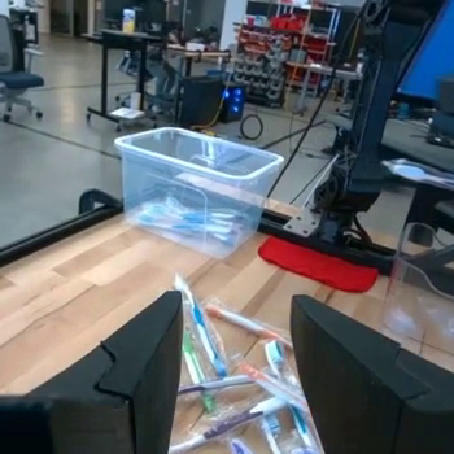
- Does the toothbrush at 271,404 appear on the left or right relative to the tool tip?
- right
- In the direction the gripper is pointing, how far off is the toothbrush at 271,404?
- 23.0 cm
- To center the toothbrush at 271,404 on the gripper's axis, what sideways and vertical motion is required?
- 5.9 cm right; 23.5 cm down
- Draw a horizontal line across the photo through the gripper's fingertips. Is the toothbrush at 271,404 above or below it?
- below
